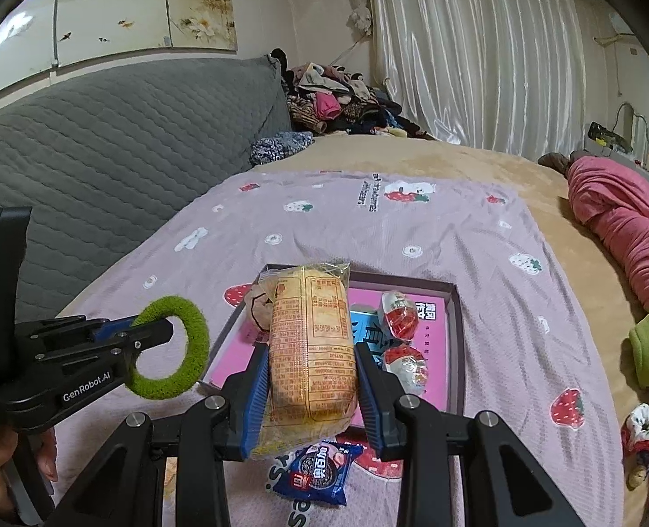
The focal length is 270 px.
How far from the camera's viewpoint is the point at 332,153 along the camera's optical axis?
112.3cm

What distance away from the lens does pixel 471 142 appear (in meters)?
1.972

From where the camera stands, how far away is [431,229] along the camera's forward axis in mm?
523

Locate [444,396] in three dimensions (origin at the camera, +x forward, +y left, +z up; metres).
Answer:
(0.259, -0.138, -0.148)

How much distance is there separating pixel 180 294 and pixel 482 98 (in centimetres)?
258.9

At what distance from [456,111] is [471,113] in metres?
0.145

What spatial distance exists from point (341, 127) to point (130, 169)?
132.7 cm

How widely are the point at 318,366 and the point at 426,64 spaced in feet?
8.225

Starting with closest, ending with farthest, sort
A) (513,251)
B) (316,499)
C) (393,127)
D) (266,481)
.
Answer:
(316,499) < (266,481) < (513,251) < (393,127)

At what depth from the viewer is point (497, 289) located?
377 millimetres

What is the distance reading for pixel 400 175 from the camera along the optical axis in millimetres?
794

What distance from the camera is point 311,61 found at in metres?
2.006

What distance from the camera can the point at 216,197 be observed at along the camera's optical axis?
75.3cm

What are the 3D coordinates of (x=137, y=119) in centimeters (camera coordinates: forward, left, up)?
(60.4, 57.3, 46.5)

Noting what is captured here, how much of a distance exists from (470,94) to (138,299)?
2579 millimetres

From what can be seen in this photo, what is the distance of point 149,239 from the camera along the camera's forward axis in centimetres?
59.2

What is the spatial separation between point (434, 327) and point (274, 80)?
1.632 metres

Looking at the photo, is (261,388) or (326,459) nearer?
(261,388)

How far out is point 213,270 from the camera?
0.483 m

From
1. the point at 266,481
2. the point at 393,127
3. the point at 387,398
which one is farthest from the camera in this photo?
the point at 393,127

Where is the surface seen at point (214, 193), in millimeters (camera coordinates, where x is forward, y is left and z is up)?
(781, 343, 225)

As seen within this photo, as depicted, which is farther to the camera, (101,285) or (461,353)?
(101,285)

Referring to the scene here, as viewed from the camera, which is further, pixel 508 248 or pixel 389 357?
pixel 508 248
